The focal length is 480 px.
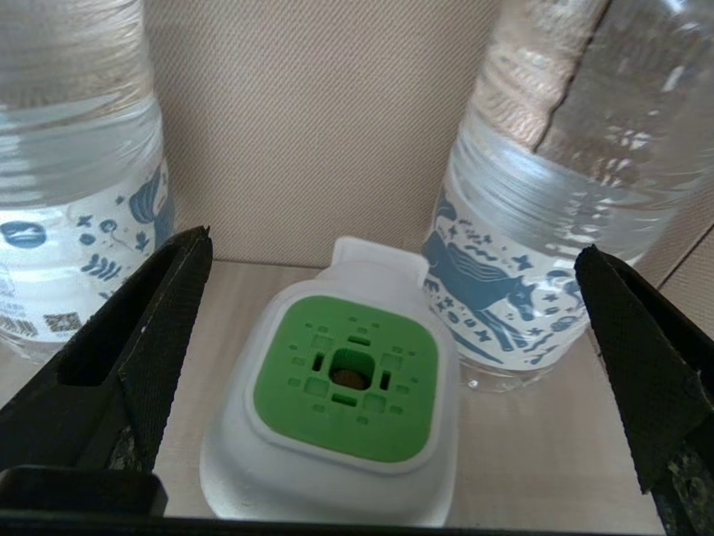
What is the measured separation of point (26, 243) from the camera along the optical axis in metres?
0.127

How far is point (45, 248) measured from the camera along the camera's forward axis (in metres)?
0.130

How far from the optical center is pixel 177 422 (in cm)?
17.7

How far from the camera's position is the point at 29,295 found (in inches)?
5.51

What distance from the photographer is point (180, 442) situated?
172 mm

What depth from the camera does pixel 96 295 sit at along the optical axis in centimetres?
14.8
